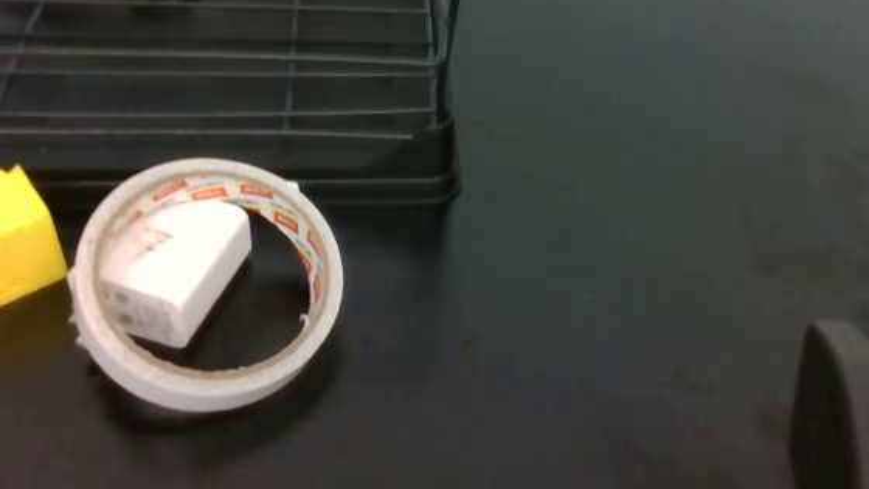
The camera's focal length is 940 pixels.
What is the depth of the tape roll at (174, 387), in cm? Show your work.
True span ≈ 9.4 cm
Edge pixels: (79, 243), (331, 327)
Span in pixels = sqrt((331 - 79)^2 + (327 - 243)^2) = 266 px
Distance from the camera = focal length * true span / span in pixels = 940 * 9.4 / 266 = 33.2 cm
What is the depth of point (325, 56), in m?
0.505
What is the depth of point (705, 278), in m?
0.422
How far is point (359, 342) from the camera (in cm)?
37.1
